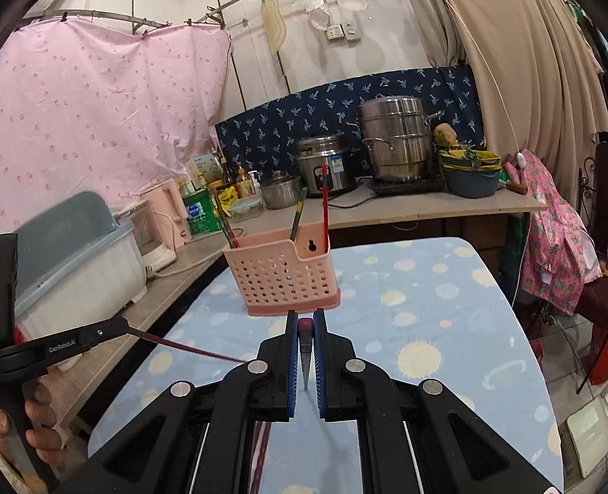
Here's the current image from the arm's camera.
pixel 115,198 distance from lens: 0.700 m
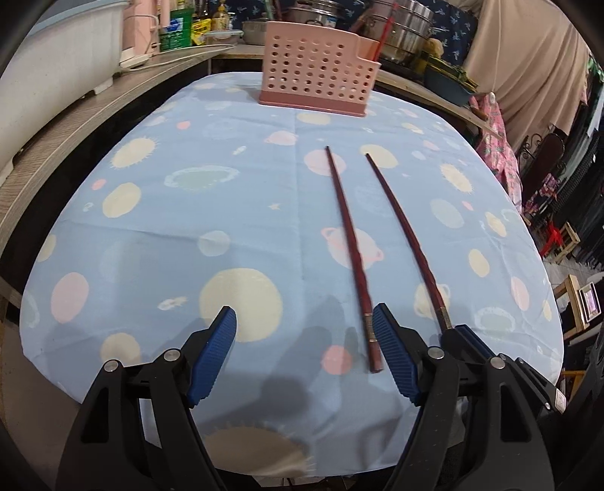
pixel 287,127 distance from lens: 0.280 m
